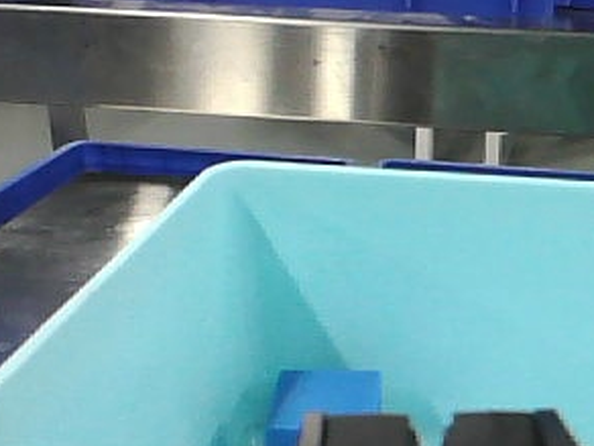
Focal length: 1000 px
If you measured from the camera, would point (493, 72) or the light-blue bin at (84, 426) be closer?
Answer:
light-blue bin at (84, 426)
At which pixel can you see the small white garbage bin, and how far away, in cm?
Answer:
Not in this picture
